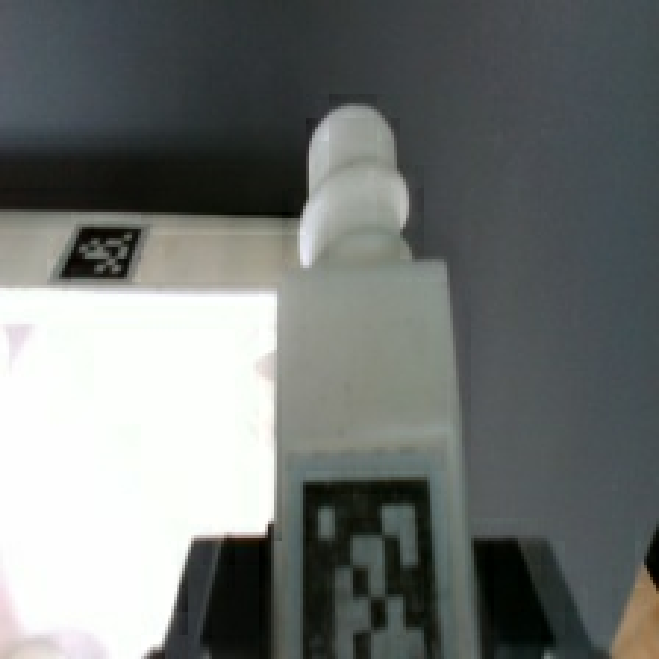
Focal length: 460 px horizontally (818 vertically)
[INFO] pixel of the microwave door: not in this picture
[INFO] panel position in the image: x=133, y=383
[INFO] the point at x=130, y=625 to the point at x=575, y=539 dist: 22.0 centimetres
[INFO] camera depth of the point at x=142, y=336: 17.5 centimetres
